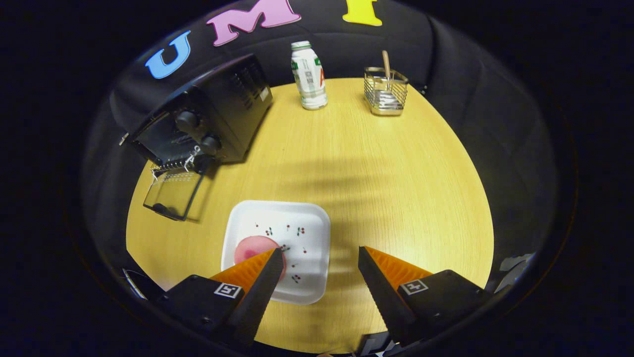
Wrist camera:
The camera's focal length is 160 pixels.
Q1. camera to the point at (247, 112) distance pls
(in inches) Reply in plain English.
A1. I'd estimate 10.7 inches.

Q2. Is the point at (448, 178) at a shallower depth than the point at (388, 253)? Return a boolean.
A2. False

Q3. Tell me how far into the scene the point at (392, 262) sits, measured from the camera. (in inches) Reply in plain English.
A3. Looks like 4.2 inches.

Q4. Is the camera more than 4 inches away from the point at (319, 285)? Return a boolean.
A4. True

